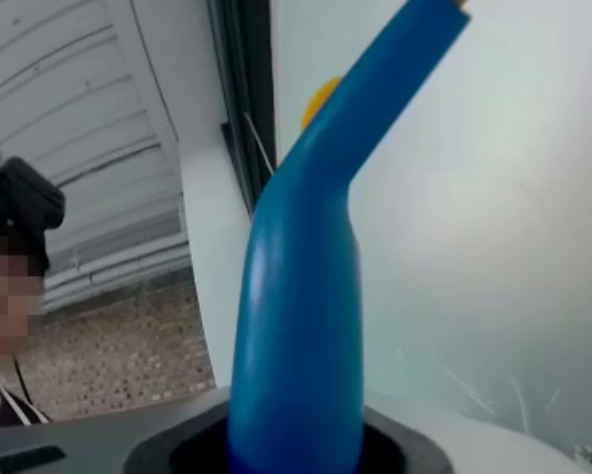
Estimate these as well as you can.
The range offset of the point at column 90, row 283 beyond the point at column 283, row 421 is 158.0 cm.
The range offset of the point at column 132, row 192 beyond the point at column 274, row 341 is 158.0 cm.
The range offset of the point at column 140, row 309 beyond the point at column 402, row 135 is 160.7 cm.
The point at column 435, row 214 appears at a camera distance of 18.0 cm.
